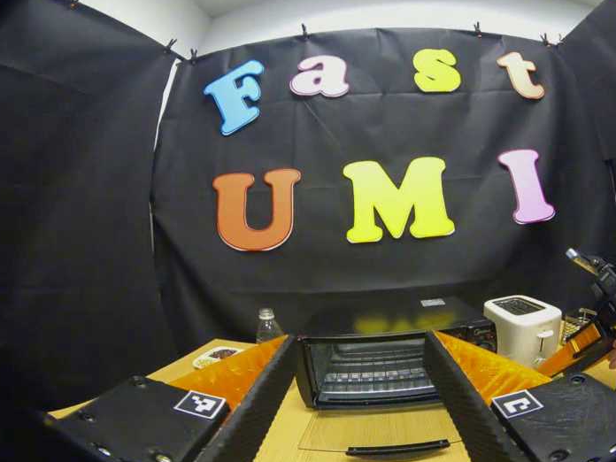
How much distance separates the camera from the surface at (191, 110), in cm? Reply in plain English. Roughly 97.8 centimeters from the viewpoint.
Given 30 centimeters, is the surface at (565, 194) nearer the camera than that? No.
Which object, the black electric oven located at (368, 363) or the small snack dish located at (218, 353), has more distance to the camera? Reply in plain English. The small snack dish sits farther back.
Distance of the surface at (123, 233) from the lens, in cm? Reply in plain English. About 79.5 centimeters.
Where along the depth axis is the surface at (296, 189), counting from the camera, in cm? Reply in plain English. Estimated at 89.2 centimeters.
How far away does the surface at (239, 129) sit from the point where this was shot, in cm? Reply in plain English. 95.9 centimeters or so.
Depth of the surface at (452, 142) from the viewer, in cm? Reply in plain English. About 81.2 centimeters from the camera.
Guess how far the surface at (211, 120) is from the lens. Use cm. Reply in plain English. 98.0 centimeters.
